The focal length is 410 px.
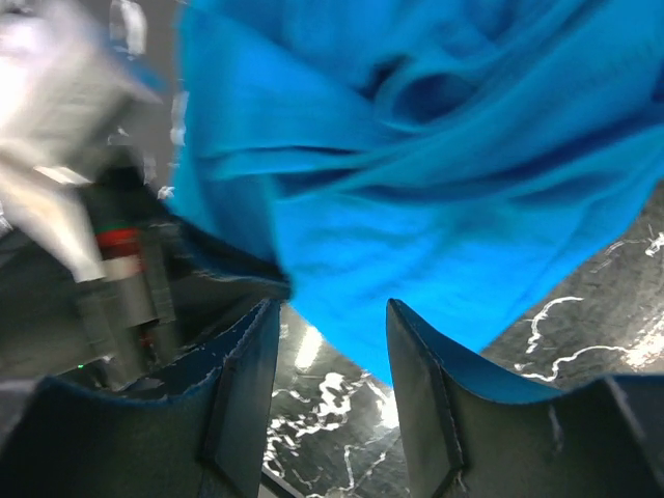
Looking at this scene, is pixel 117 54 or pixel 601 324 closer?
pixel 117 54

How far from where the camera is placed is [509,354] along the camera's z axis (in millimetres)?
203

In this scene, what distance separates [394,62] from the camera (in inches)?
5.61

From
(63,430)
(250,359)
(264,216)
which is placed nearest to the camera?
(63,430)

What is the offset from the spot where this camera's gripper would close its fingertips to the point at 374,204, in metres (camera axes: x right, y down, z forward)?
(0.018, -0.040, 0.028)

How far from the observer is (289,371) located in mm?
309

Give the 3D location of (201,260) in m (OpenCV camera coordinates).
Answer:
(-0.060, 0.003, 0.182)

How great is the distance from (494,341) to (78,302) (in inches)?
7.25

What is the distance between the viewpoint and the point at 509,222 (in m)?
0.157

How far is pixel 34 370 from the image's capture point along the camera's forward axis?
144 mm

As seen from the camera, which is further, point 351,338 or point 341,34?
point 351,338

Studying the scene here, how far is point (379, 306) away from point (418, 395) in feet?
0.357

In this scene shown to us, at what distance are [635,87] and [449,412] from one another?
12.4 cm

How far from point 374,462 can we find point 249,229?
206 mm

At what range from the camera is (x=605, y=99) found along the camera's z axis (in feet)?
0.429

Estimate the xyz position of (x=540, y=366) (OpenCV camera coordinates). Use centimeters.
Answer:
(10.0, 5.5, 19.7)

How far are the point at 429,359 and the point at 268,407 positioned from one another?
60mm

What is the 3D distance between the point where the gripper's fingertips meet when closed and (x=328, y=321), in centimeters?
7.5

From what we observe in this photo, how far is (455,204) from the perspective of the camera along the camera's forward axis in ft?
0.529

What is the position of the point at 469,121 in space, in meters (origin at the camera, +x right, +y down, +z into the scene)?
(0.046, -0.046, 0.141)

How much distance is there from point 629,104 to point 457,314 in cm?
10.3

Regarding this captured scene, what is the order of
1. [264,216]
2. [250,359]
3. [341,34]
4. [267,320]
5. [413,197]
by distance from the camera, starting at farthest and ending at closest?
[264,216], [413,197], [341,34], [267,320], [250,359]

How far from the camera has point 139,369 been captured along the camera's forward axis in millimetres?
165

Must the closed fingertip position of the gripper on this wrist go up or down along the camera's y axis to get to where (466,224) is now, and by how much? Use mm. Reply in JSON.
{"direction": "up", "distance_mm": 31}

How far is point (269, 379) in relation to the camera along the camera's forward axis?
12.6 centimetres

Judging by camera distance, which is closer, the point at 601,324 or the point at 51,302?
the point at 51,302

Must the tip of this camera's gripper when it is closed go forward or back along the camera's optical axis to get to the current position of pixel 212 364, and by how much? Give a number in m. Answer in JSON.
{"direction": "back", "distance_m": 0.062}
